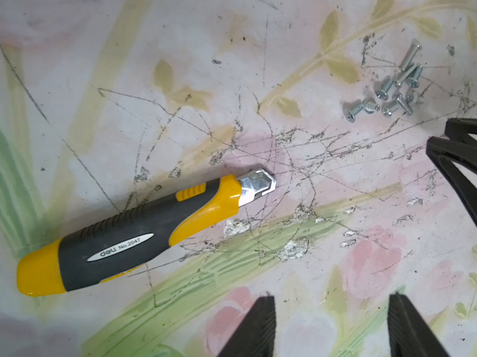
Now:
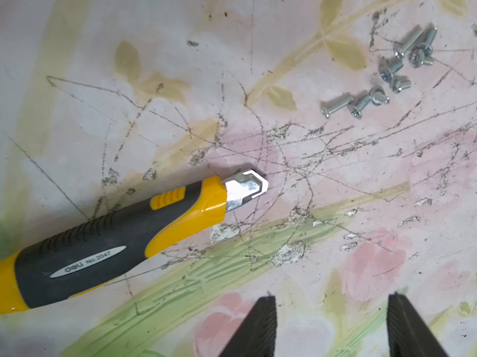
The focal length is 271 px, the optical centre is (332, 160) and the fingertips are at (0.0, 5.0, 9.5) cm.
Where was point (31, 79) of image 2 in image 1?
[85, 90]
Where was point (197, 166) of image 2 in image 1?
[215, 165]
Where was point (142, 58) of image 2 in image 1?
[175, 73]
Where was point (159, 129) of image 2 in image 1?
[185, 133]
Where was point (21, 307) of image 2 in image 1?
[59, 289]
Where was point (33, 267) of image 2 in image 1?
[74, 251]
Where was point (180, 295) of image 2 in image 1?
[195, 288]
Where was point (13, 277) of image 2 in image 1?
[56, 260]
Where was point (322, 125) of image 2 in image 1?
[323, 130]
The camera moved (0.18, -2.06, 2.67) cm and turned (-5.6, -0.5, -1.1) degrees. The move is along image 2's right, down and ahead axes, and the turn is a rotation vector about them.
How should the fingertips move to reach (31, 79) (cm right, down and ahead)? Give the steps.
Same point in image 1: (85, 90)
Lens distortion: small
Without the rotation = (85, 90) rotated by (5.6, 0.5, 1.1) degrees = (83, 57)
Disparity in x = 83 − 31 = 52 px
Pixels from centre = 83 − 332 = -249 px
Depth = (focal length × move right − pixels from centre × move ahead) ÷ disparity = (271 × 0.18 − (-249) × 2.67) ÷ 52 = (48.78 − (-664.83)) ÷ 52 = 713.61 ÷ 52 = 13.7 cm
Right of the camera ≈ -15.3 cm
Down from the camera ≈ -3.8 cm
Offset = (right, down, depth) − fingertips = (-15.3, -3.8, 13.7) − (0.0, 5.0, 9.5) = (-15.3, -8.8, 4.2) cm
Is that point where the fingertips would close? no
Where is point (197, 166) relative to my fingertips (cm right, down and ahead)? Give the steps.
Same point in image 1: (215, 165)
Lens distortion: small
Without the rotation = (215, 165) rotated by (5.6, 0.5, 1.1) degrees = (218, 136)
Disparity in y = 136 − 166 = -30 px
Pixels from centre = 136 − 160 = -24 px
Depth = (focal length × move down − pixels from centre × move ahead) ÷ disparity = (271 × (-2.06) − (-24) × 2.67) ÷ (-30) = (-558.26 − (-64.08)) ÷ (-30) = -494.18 ÷ (-30) = 16.5 cm
Right of the camera = (x − centre x) × depth ÷ focal length = (197 − 332) × 16.5 ÷ 271 = -8.2 cm
Down from the camera = (y − centre y) × depth ÷ focal length = (166 − 160) × 16.5 ÷ 271 = 0.4 cm
Offset = (right, down, depth) − fingertips = (-8.2, 0.4, 16.5) − (0.0, 5.0, 9.5) = (-8.2, -4.6, 7.0) cm
Is that point where the fingertips would close? no
